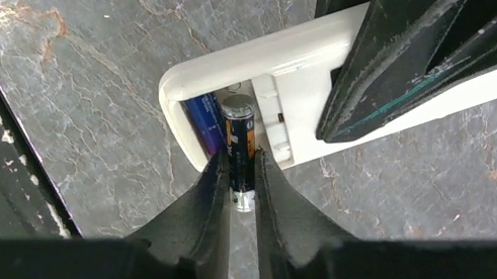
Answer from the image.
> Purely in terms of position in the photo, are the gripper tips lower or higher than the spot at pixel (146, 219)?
higher
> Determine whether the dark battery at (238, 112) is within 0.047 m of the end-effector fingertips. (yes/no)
yes
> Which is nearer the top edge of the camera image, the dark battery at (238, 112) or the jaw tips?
the dark battery at (238, 112)
